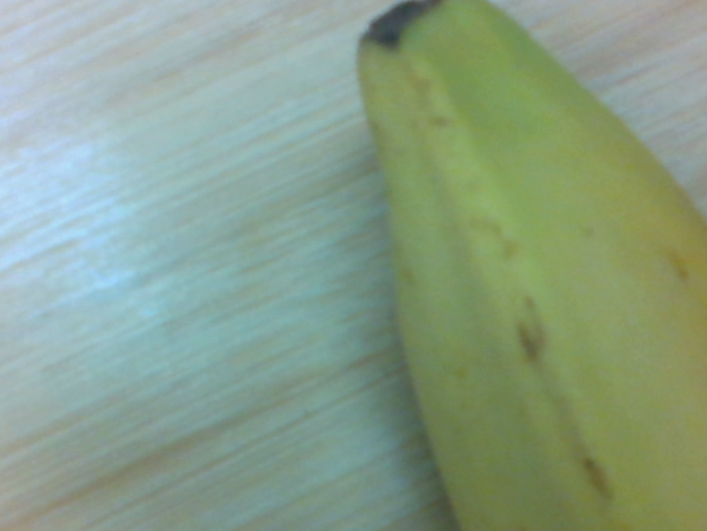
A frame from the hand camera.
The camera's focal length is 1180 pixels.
Operator: What's the distance to the point at (247, 304) from the camera position? Reply in plain English.
Robot: The point at (247, 304) appears at a camera distance of 14.9 centimeters.
Operator: What's the distance to the point at (0, 520) from the camera position? Reply in plain English.
Robot: The point at (0, 520) appears at a camera distance of 14.6 centimeters.
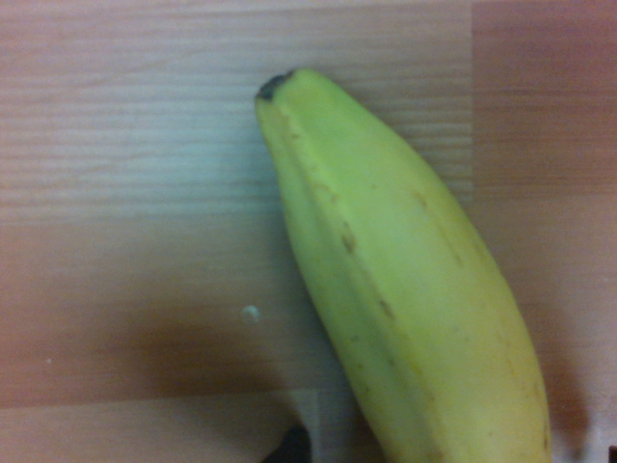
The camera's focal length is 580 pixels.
Operator: What's the distance to the point at (216, 121) from the camera position? Reply in plain English.
Robot: The point at (216, 121) appears at a camera distance of 12.6 centimeters.
Operator: What's the distance to the point at (399, 89) from the camera position? Reply in plain English.
Robot: The point at (399, 89) appears at a camera distance of 12.7 centimeters.
